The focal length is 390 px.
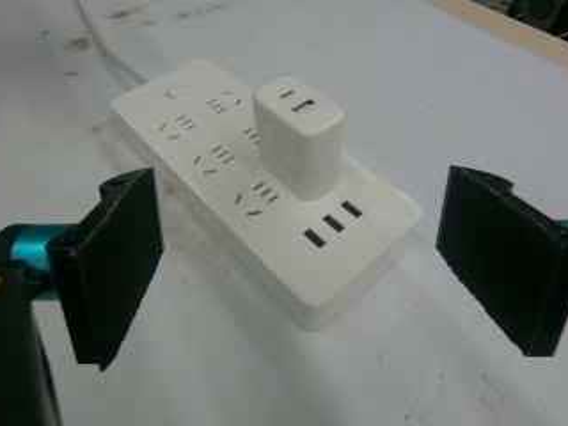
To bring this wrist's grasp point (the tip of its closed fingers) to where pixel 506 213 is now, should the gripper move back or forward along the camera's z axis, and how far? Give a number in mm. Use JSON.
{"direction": "back", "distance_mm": 24}

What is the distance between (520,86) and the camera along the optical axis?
0.322 meters

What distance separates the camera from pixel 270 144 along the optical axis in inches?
8.10

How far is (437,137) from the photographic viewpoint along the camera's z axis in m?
0.285

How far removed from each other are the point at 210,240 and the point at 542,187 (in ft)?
0.704

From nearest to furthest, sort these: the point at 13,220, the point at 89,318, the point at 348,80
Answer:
the point at 89,318 < the point at 13,220 < the point at 348,80

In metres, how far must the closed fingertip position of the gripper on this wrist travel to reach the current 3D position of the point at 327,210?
0.097

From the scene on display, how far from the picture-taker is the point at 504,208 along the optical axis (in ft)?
0.291

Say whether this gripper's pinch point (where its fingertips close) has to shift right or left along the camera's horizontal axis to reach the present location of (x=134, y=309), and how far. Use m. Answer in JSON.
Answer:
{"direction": "left", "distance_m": 0.041}

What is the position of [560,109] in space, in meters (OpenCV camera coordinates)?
(0.212, -0.080, 0.303)

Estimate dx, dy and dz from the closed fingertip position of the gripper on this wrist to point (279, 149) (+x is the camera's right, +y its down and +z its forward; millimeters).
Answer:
(-7, -39, 90)

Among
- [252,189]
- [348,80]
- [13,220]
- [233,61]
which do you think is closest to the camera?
[252,189]

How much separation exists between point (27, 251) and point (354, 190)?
167 mm

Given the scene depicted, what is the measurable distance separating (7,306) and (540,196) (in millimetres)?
282

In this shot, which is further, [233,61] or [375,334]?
[233,61]

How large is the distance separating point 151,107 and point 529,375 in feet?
0.884

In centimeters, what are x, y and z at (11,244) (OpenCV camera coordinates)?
(-5.7, 0.7, 7.9)

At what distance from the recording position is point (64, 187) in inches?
10.28

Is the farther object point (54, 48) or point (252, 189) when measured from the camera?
point (54, 48)

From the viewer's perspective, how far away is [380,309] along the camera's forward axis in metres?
0.204

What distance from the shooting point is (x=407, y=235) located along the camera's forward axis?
204 millimetres

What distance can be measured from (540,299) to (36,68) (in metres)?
0.428

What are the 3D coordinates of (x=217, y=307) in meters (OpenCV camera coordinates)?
(-0.036, 0.051, 0.205)

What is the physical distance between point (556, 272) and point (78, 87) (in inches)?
14.55

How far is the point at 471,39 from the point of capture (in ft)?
1.209

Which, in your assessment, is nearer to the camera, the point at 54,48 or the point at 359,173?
the point at 359,173

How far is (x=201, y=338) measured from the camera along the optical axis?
19.5cm
